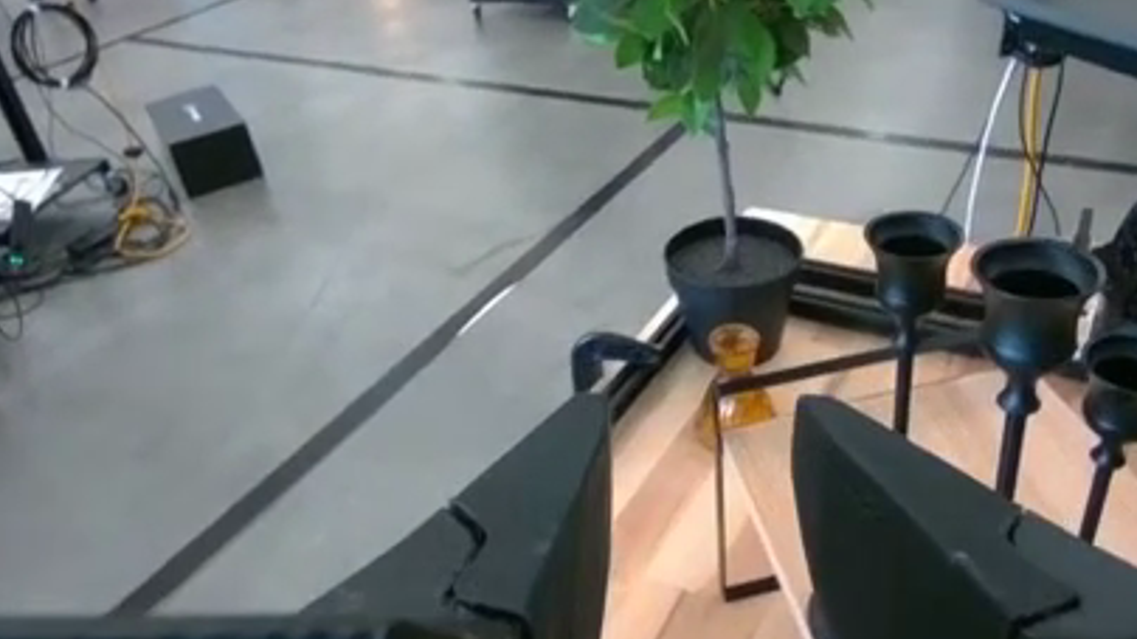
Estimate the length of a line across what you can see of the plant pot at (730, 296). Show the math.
Real span ≈ 10.1 cm
Edge pixels: (672, 285), (790, 291)
Apparent span = √((790 - 672)² + (291 - 285)²) = 118 px
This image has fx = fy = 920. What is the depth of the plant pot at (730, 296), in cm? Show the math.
Depth = focal length × real span / apparent span = 920 × 10.1 / 118 = 78.7 cm
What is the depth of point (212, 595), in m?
1.735
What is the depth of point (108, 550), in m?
1.862
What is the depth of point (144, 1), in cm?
532.4
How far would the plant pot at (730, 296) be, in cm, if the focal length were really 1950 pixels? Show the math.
Depth = focal length × real span / apparent span = 1950 × 10.1 / 118 = 166.9 cm
